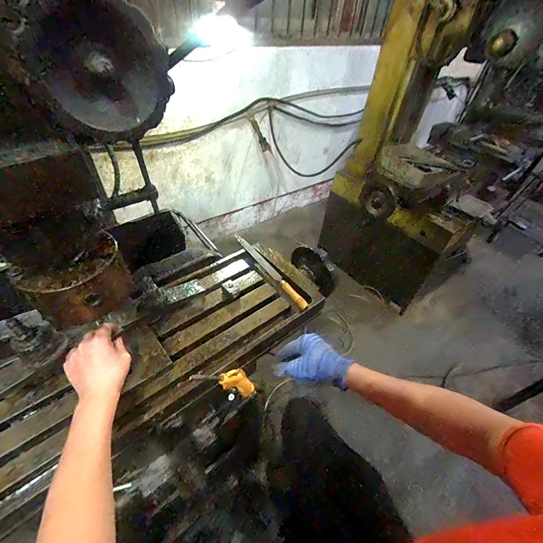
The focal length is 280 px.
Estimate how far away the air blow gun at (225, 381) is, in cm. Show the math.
Edges: (191, 375), (252, 395)
True size: about 11.7 cm
Apparent size = sqrt((252 - 191)^2 + (395 - 375)^2) = 64 px
Depth = focal length * true size / apparent size = 280 * 11.7 / 64 = 51.2 cm
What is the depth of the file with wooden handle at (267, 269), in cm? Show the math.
Edges: (234, 236), (306, 309)
True size: about 24.5 cm
Apparent size = sqrt((306 - 234)^2 + (309 - 236)^2) = 103 px
Depth = focal length * true size / apparent size = 280 * 24.5 / 103 = 66.6 cm
